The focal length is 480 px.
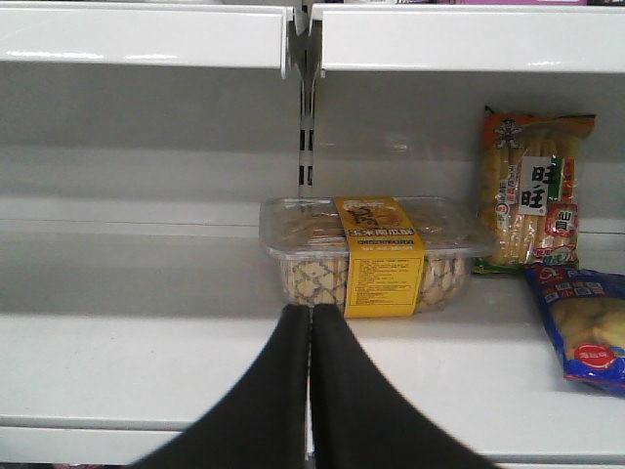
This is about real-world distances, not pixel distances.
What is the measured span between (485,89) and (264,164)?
11.77 inches

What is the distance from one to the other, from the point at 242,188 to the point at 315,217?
17.0cm

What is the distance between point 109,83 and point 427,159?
421 mm

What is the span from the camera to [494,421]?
37.9 cm

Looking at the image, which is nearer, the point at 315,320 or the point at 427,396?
the point at 315,320

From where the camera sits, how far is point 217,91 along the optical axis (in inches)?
24.04

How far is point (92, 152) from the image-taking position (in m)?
0.65

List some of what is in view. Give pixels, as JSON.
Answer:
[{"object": "clear biscuit box", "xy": [370, 254]}]

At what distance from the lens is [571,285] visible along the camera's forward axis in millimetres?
508

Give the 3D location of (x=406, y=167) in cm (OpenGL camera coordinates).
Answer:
(12.6, 7.2, -64.9)

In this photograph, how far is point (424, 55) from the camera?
0.24m

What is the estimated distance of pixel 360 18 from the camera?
23.5cm

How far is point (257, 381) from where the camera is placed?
0.08 meters

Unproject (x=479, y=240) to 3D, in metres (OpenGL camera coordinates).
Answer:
(0.168, -0.020, -0.487)

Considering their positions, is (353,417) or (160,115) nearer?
(353,417)

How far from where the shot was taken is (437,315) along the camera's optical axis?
511mm

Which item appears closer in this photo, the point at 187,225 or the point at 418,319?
the point at 418,319

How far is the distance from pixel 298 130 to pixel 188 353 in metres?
0.32
